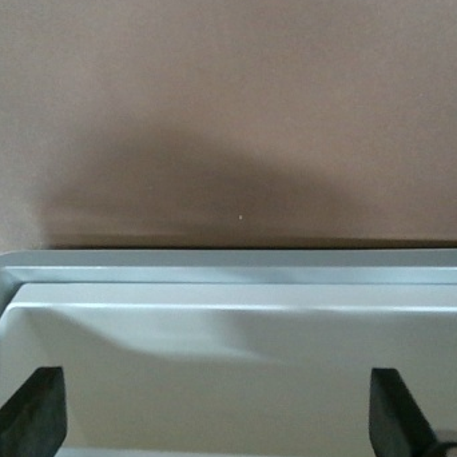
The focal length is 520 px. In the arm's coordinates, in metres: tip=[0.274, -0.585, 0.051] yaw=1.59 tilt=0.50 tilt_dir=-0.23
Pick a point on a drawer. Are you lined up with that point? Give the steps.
Drawer: at (341, 385)
Going straight down, the gripper lands at: (217, 397)
Offset right in the image ~ 0.042 m
Offset up in the image ~ -0.031 m, ignoring height (the point only appears above the landing spot because of the viewpoint)
Image right, in the arm's axes = (cos(yaw), sin(yaw)) = (cos(1.59), sin(1.59)) = (-0.019, 1.000)
Image up, in the arm's axes = (-sin(yaw), cos(yaw)) = (-1.000, -0.019)
Move = offset right * image right + offset up * image up = 0.042 * (-0.019, 1.000) + (-0.031) * (-1.000, -0.019) = (0.030, 0.043) m
Goal = tip + move = (0.274, -0.585) + (0.030, 0.043) = (0.304, -0.542) m
Distance to move = sqrt(0.030**2 + 0.043**2) = 0.052 m
Lined up (within 0.02 m)? 0.052 >= 0.02, so no
